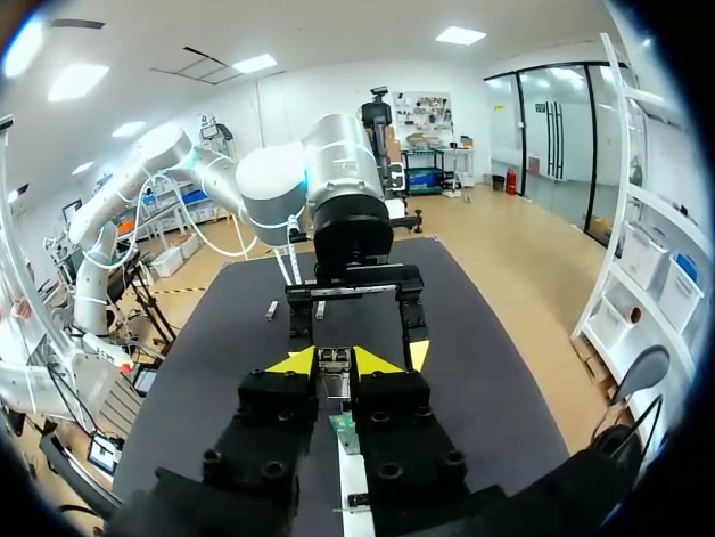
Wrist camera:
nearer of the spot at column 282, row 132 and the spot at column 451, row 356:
spot at column 451, row 356
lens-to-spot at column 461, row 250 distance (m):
2.05
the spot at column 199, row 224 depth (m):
3.81
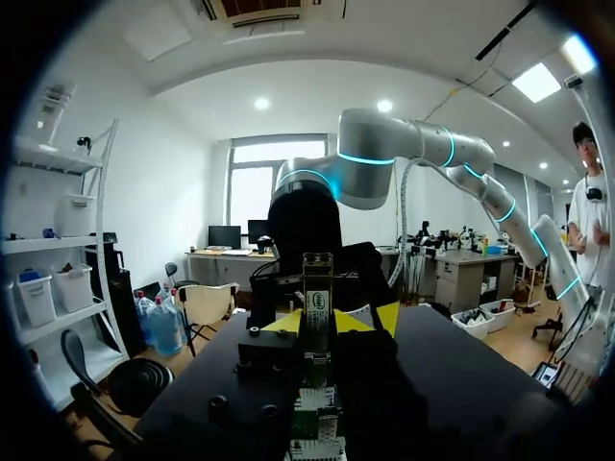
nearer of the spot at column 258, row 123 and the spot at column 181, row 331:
spot at column 181, row 331
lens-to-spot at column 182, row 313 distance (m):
1.33
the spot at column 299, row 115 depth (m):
2.42
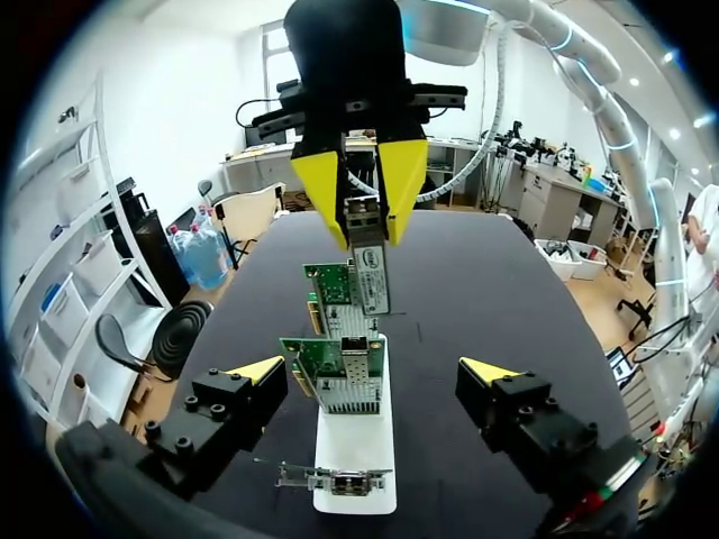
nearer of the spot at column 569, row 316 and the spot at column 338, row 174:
spot at column 338, row 174
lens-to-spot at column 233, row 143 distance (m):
2.27
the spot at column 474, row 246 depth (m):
0.49
